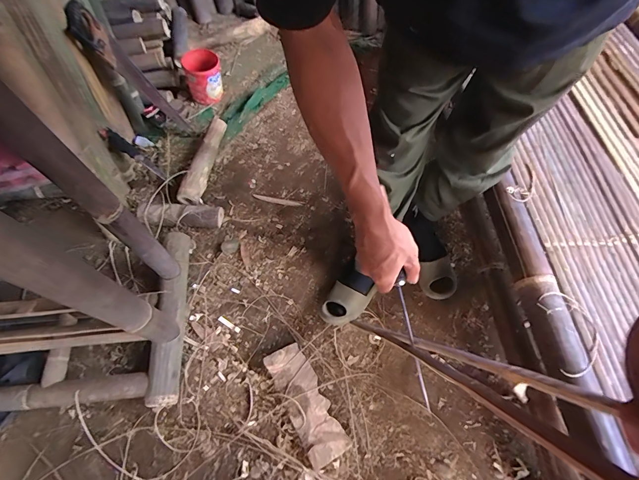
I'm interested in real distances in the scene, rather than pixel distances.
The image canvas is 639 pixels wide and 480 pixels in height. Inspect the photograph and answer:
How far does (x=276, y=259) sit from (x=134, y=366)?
0.494 meters

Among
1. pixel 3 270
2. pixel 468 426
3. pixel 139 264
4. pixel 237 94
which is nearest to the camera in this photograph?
pixel 3 270

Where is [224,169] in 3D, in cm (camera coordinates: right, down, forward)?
(-34.8, -25.8, 124.3)

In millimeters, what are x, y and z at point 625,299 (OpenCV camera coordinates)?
(609, 118, 676)

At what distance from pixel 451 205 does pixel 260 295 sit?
1.949 feet

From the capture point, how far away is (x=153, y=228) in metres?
1.100

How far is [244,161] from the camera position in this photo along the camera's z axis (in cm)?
126.2

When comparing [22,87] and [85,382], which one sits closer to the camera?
[22,87]

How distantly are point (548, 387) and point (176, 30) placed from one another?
184.6cm

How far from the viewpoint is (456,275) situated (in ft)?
3.364

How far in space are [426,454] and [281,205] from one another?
832 millimetres

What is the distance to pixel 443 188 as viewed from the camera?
2.754ft

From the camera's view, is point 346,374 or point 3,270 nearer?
point 3,270

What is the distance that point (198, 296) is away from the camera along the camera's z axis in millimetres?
1018

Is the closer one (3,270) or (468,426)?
(3,270)

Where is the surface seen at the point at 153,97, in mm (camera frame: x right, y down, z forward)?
(-614, -526, 1256)

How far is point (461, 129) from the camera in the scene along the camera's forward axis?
0.672 m

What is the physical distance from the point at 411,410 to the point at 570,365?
0.408 metres

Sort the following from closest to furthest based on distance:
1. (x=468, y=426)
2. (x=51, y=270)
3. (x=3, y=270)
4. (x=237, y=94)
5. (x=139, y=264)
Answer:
(x=3, y=270) → (x=51, y=270) → (x=468, y=426) → (x=139, y=264) → (x=237, y=94)

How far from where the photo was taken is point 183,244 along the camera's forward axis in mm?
1029

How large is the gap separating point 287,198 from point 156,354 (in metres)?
0.621

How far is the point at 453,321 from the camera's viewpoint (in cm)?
98.0

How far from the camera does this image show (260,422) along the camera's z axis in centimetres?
87.5
